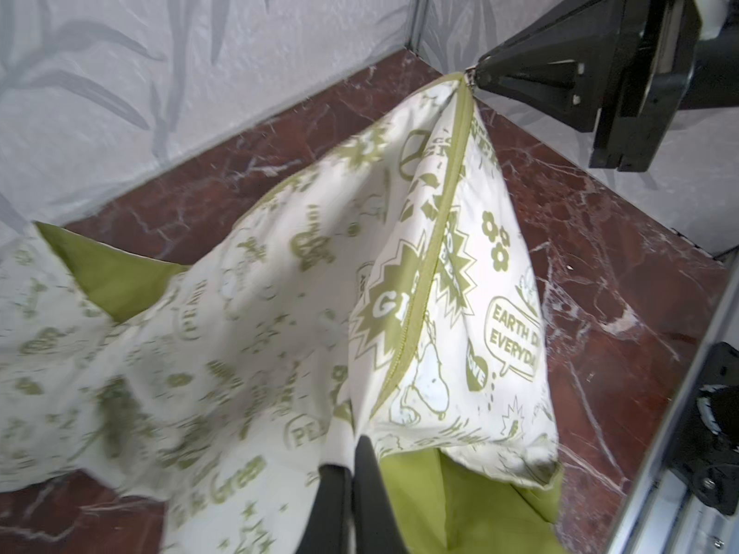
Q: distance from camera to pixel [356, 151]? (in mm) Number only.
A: 218
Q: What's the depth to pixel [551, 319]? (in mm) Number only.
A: 441
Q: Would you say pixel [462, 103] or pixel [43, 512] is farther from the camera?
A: pixel [43, 512]
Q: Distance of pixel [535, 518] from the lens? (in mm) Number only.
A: 317
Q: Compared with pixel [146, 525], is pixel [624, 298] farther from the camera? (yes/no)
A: yes
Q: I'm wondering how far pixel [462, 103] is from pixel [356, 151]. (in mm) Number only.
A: 73
